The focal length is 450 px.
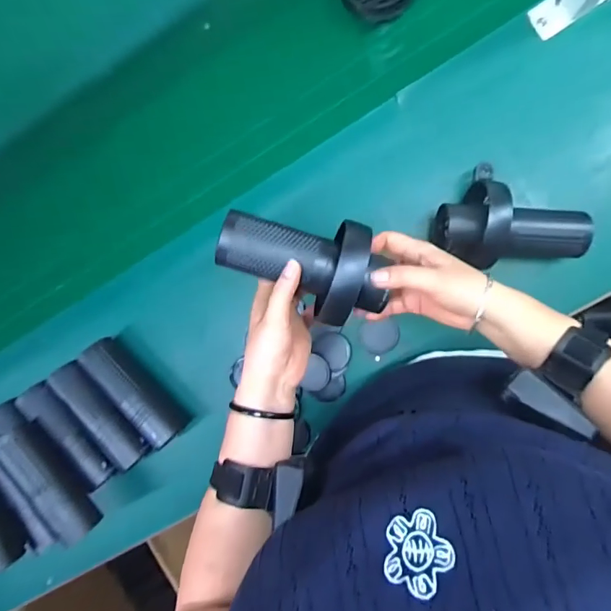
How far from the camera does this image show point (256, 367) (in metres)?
0.40

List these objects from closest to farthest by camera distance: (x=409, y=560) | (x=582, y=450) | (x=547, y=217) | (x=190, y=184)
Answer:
(x=409, y=560)
(x=582, y=450)
(x=547, y=217)
(x=190, y=184)

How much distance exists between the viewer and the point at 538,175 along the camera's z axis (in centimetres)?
56.4

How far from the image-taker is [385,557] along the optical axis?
0.23 meters

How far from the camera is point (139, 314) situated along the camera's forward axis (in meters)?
0.66

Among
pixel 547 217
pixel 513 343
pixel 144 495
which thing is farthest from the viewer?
pixel 144 495

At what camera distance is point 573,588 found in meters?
0.18

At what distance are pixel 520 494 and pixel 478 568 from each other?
0.130 ft

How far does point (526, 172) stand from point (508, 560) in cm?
49.2

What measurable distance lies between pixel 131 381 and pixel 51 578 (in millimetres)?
341

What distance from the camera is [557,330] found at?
0.37 metres

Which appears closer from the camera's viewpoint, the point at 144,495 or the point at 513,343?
the point at 513,343

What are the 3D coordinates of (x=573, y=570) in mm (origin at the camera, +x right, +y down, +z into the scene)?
(113, 111, 189)

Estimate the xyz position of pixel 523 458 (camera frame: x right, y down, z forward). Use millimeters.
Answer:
(113, 80, 234)

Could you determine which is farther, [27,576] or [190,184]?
[190,184]

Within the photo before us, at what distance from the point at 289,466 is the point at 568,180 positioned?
49.1cm

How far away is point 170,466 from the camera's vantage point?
0.68 metres

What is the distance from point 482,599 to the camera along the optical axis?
20.0 cm

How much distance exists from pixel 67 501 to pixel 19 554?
0.12 meters

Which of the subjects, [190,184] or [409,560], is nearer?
[409,560]

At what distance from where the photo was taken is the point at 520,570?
199mm

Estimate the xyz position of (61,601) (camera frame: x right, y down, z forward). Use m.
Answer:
(-0.734, 0.888, 1.351)

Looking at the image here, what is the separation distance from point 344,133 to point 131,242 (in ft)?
2.05
